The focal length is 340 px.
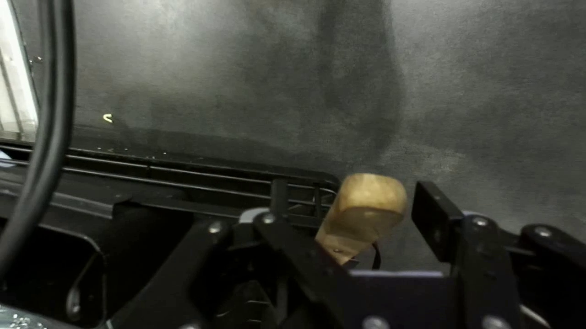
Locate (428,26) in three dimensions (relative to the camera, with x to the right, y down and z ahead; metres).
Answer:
(0.108, -0.111, 0.269)

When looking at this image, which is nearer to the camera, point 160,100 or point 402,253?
point 160,100

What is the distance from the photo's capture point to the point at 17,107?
12.90 inches

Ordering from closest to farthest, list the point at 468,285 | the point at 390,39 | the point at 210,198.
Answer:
the point at 468,285, the point at 210,198, the point at 390,39

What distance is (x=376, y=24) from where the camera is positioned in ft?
0.891

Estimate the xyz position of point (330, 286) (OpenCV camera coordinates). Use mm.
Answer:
(9, 30, 81)

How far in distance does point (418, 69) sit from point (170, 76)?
0.218 m

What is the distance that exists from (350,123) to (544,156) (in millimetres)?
177

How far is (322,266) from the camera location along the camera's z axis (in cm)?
9.0

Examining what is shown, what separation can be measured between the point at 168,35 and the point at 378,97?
0.190m

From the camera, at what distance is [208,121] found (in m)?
0.319

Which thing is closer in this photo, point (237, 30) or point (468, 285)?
point (468, 285)

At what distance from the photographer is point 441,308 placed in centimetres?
8.4

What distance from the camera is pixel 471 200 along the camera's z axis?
0.328 metres

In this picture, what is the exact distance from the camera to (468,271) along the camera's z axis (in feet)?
0.291

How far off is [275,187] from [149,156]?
182mm

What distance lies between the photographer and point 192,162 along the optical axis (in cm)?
28.7

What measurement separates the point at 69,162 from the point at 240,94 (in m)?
0.153

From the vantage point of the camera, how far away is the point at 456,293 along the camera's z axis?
89 mm

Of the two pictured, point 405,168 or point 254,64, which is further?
point 405,168

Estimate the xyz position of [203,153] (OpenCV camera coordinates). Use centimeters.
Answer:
(-8.9, -1.1, 33.2)

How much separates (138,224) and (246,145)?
148mm

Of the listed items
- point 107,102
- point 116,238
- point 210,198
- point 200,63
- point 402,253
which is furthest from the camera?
point 402,253
